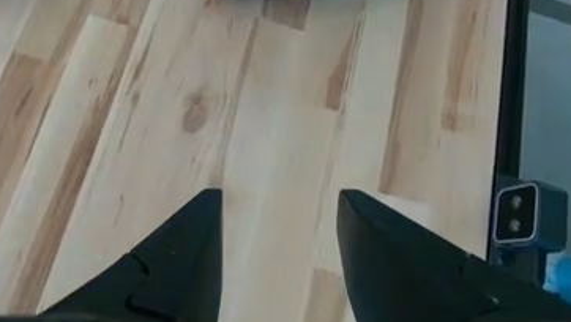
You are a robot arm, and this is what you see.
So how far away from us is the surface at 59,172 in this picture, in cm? roughly 36.5 centimeters
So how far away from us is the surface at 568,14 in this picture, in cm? roughly 158.8 centimeters
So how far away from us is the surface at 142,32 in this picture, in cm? roughly 40.7 centimeters
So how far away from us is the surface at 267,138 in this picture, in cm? roughly 40.7 centimeters
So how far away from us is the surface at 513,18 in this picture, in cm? roughly 48.8 centimeters
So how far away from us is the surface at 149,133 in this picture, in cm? roughly 38.7 centimeters
